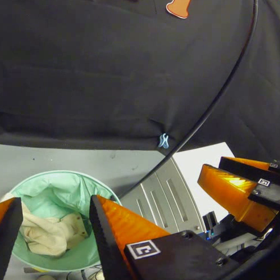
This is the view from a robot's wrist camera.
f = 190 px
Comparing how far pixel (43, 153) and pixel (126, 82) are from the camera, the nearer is pixel (126, 82).
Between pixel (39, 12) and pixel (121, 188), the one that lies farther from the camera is pixel (121, 188).
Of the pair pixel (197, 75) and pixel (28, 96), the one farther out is pixel (197, 75).
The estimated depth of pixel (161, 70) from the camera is 785mm.
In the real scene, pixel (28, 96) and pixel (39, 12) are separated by 442mm, point to point.
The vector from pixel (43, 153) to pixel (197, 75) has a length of 1007mm.
